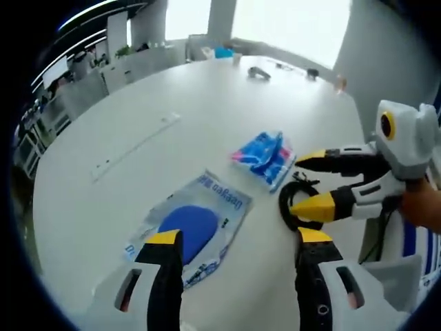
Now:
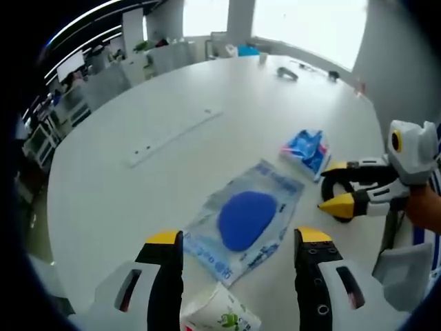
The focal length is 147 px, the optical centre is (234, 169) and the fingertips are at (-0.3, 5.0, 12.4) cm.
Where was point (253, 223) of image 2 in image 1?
[192, 239]
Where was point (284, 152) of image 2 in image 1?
[234, 160]
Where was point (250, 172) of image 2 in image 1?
[192, 185]
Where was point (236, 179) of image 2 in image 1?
[177, 192]
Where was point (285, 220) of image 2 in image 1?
[227, 237]
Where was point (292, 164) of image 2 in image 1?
[244, 173]
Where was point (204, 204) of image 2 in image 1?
[146, 218]
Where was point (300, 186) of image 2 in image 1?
[247, 199]
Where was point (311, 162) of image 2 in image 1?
[267, 169]
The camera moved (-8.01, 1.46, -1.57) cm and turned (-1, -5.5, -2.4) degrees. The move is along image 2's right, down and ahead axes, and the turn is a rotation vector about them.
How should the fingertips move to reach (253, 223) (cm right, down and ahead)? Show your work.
Match in image 1: (192, 239)
Lens distortion: too large to triangulate
Depth by eye ≈ 21.8 cm
Right of the camera ≈ 3.0 cm
Down from the camera ≈ 8.5 cm
Offset = (right, down, depth) − fingertips = (3.0, 8.5, 21.8) − (-0.3, 5.0, 12.4) = (3.3, 3.5, 9.4) cm
Between the fingers? no
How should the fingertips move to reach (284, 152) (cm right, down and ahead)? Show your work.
Match in image 1: (234, 160)
Lens distortion: too large to triangulate
Depth by eye ≈ 30.3 cm
Right of the camera ≈ 11.0 cm
Down from the camera ≈ -3.7 cm
Offset = (right, down, depth) − fingertips = (11.0, -3.7, 30.3) − (-0.3, 5.0, 12.4) = (11.3, -8.7, 17.9) cm
Between the fingers? no
